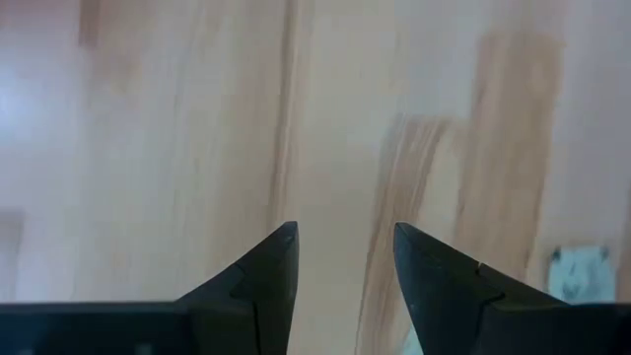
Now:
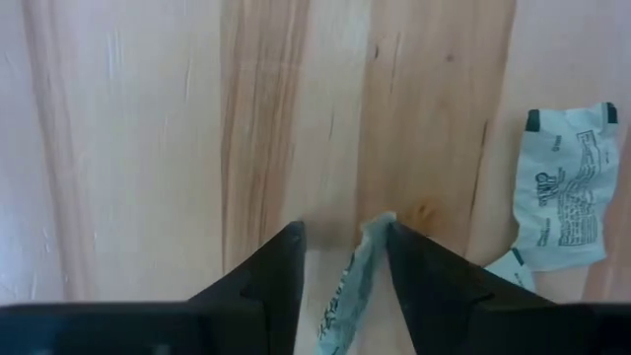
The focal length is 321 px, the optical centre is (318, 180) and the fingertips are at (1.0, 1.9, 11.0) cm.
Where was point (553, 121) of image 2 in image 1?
[569, 257]
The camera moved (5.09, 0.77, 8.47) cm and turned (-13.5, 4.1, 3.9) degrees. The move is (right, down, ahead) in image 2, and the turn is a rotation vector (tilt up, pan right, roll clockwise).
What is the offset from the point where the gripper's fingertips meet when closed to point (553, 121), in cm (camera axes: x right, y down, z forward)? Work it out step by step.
Same point in image 1: (569, 257)
Lens distortion: small
With the camera's turn undone = (569, 257) rotated by (13.5, -4.1, -3.9) degrees = (531, 163)
Parallax in y = 163 - 121 = 42 px
Pixels from centre = 163 - 180 = -17 px
Depth = (focal length * move down - pixels from centre * move ahead) / parallax = (321 * 0.77 - (-17) * 8.47) / 42 = (247.17 - (-143.99)) / 42 = 391.16 / 42 = 9.3 cm
Right of the camera = (x - centre x) * depth / focal length = (553 - 318) * 9.3 / 321 = 6.8 cm
Down from the camera = (y - centre y) * depth / focal length = (121 - 180) * 9.3 / 321 = -1.7 cm
Offset = (right, down, depth) - fingertips = (6.8, -1.7, 9.3) - (1.0, 1.9, 11.0) = (5.8, -3.6, -1.7) cm
Would the fingertips close on that exact spot? no
